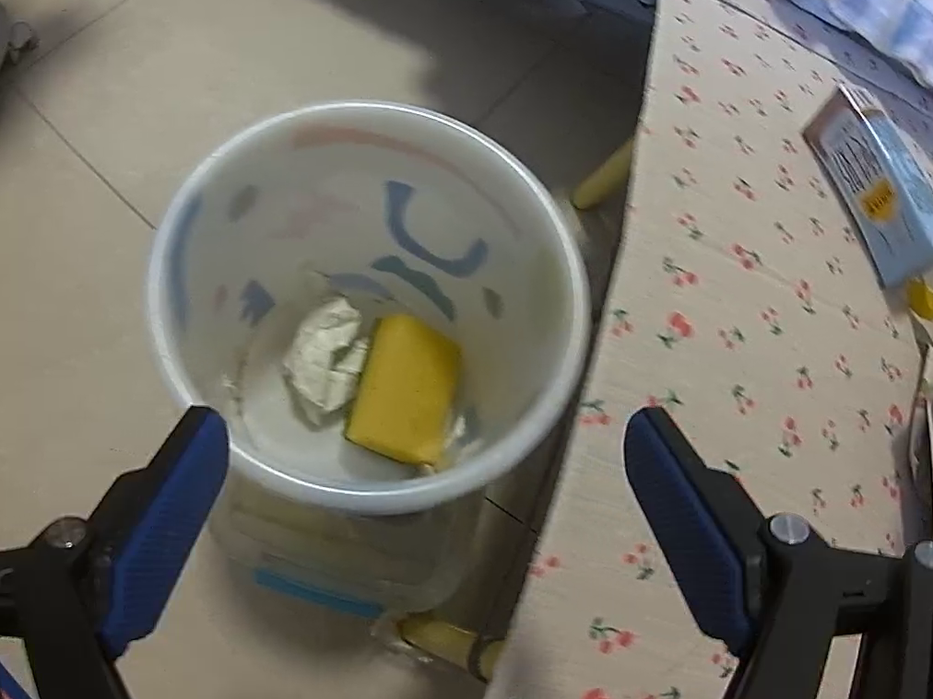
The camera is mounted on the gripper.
Q1. For a product photo, which of the yellow sponge at pixel (409, 378) or the white bin at pixel (379, 203) would need the bigger light tent? Return JSON.
A1. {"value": "the white bin"}

Q2. Does the right side of the frame lie nearer to the floral cloth at pixel (748, 315) than the left side does? Return JSON.
A2. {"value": "yes"}

Q3. Could the robot's hand more easily wrap fully around the yellow sponge at pixel (409, 378) than around the white bin at pixel (379, 203)? Return JSON.
A3. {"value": "yes"}

